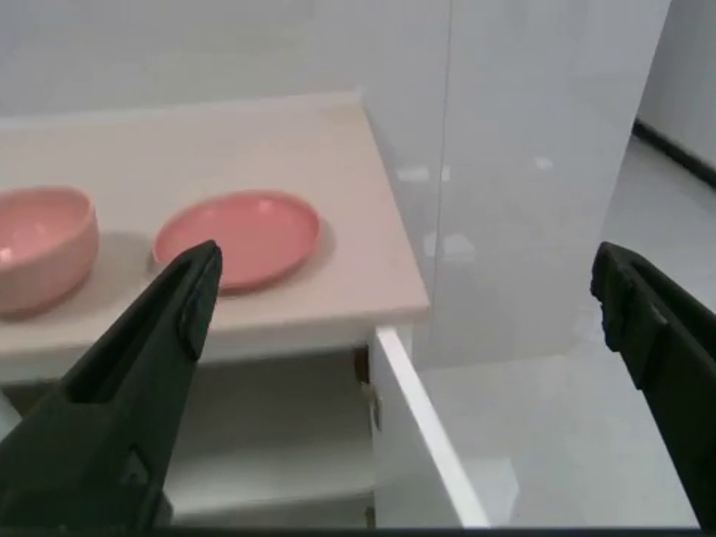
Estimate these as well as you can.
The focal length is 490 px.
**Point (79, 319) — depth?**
44.4 cm

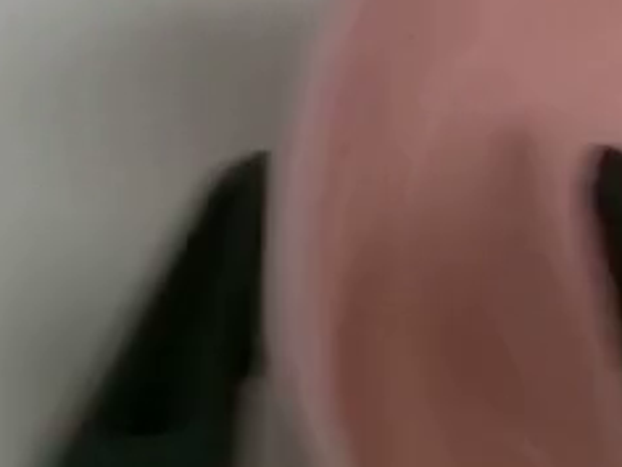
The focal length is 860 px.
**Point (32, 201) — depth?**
15.3 cm

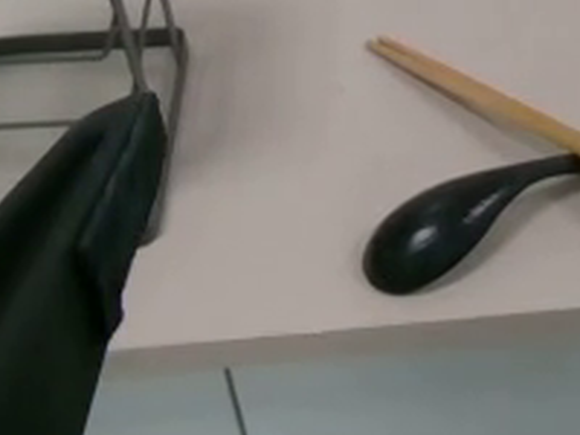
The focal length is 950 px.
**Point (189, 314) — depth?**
38.0 cm

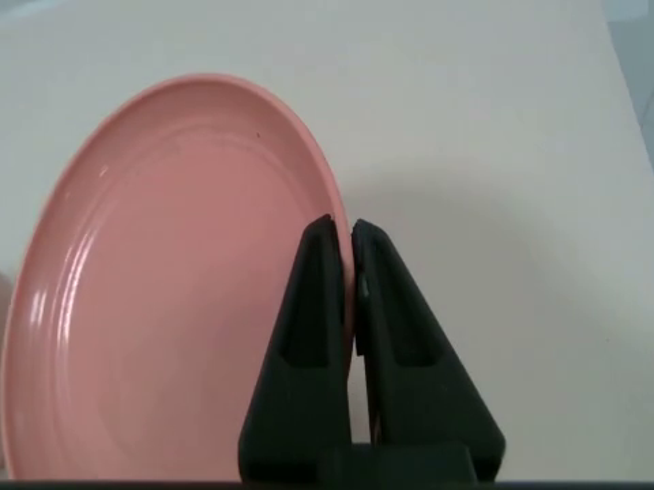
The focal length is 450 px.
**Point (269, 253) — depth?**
14.9 cm

